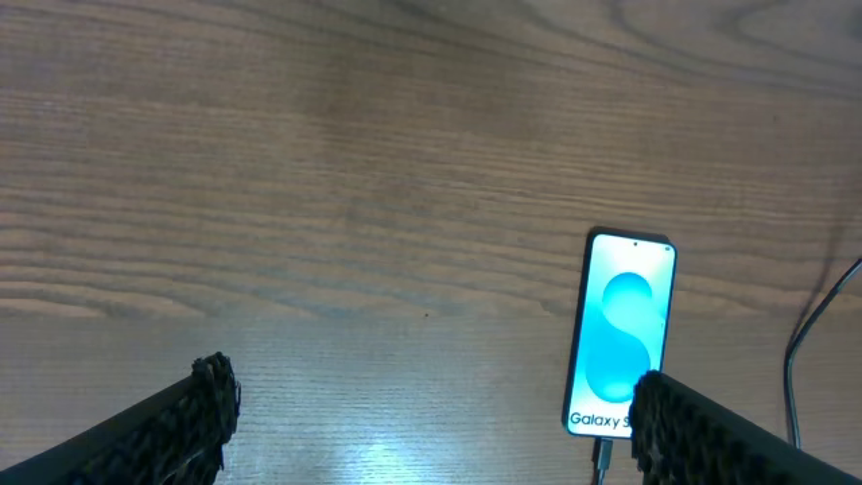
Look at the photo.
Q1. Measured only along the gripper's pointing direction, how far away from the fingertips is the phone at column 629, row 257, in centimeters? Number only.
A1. 23.2

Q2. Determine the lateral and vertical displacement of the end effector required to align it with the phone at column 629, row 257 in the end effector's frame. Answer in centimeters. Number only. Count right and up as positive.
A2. (15.3, -8.9)

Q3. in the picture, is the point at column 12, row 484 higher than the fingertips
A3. no

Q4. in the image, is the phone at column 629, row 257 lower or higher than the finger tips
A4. higher

